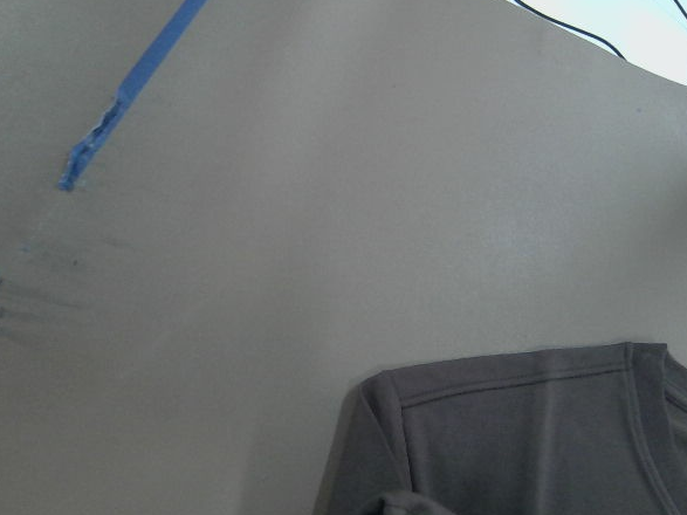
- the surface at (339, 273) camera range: 0.265 metres
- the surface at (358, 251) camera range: 0.273 metres
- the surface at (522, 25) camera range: 0.372 metres
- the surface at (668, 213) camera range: 0.338 metres
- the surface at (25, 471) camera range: 0.201 metres
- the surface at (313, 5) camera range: 0.330 metres
